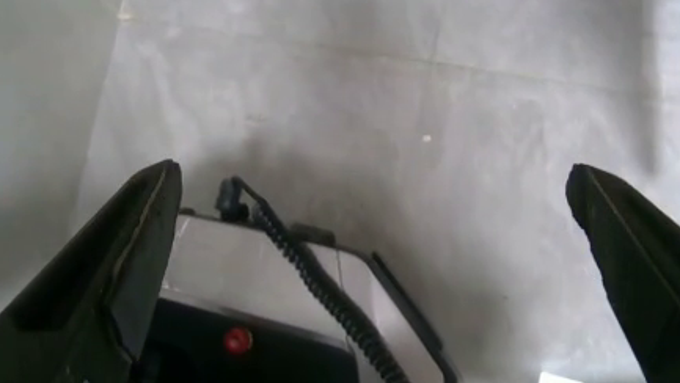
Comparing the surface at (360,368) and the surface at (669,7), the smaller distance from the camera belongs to the surface at (360,368).
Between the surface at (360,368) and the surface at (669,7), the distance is 61 cm.
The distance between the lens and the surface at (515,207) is 71 cm.
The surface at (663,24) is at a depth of 68 cm.
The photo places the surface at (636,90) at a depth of 68 cm.
